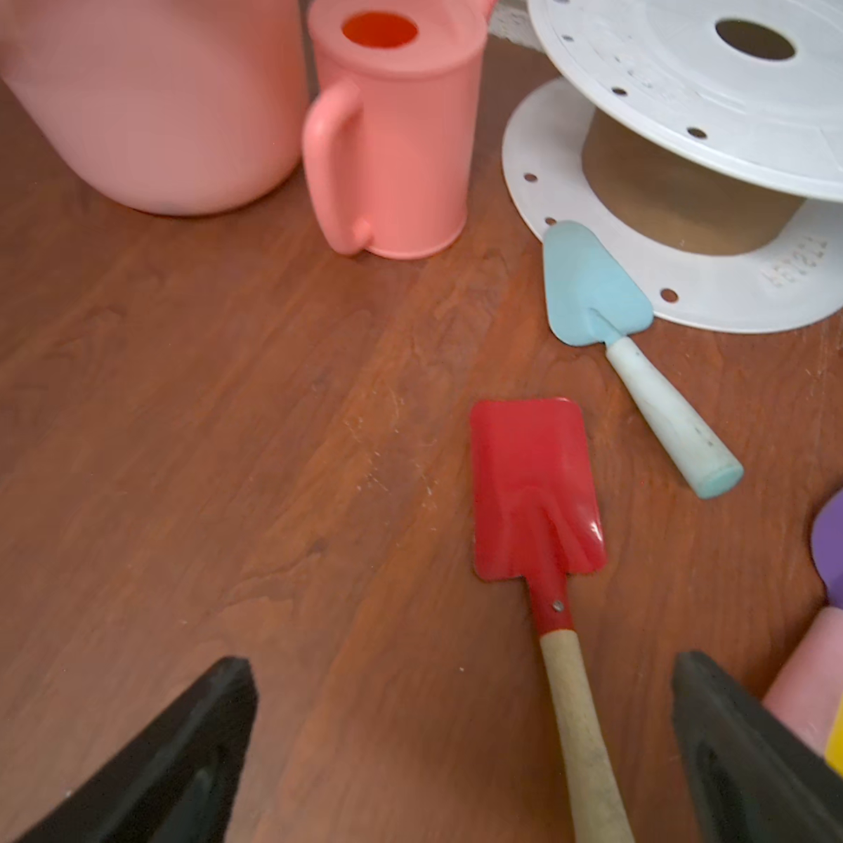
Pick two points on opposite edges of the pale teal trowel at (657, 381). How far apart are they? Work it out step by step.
Physical span ≈ 18.1 cm
Endpoints: (543, 248), (740, 478)
Span in pixels = √((740 − 543)² + (478 − 248)²) = 303 px
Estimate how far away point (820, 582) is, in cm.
25.1
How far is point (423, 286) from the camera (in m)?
0.322
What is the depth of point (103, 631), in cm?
21.3
